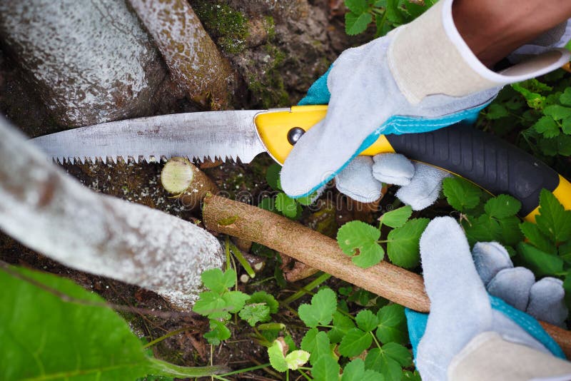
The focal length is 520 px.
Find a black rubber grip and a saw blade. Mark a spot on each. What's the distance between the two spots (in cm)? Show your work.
Black rubber grip: at (480, 162), depth ≈ 37.5 cm
Saw blade: at (159, 138), depth ≈ 40.5 cm
Offset across the image ≈ 24.1 cm
Depth offset = 40.5 − 37.5 = 3.0 cm
Total distance = √(offset across the image² + depth offset²) = √(24.1² + 3.0²) = 24.3 cm
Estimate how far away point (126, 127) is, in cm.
39.9
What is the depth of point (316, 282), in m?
0.448
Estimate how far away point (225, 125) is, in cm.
40.7
